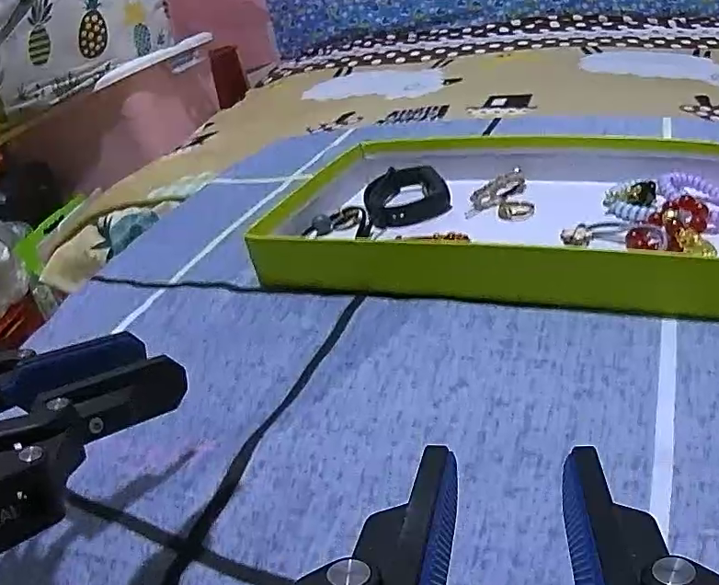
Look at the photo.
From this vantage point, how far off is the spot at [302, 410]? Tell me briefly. Roughly 0.236 m.
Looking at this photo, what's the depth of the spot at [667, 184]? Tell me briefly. 0.289 m or so.
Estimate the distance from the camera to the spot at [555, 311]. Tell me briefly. Its depth is about 0.247 m.
